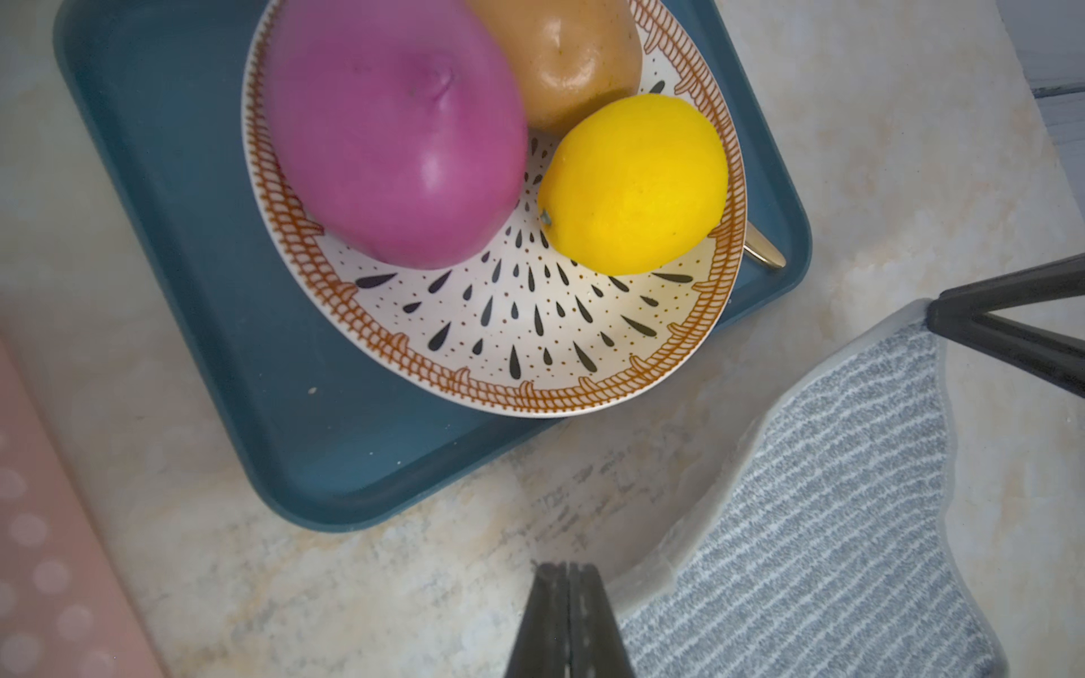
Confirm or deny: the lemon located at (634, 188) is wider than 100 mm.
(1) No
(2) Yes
(1) No

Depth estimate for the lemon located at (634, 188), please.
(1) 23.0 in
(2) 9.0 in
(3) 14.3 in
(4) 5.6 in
(4) 5.6 in

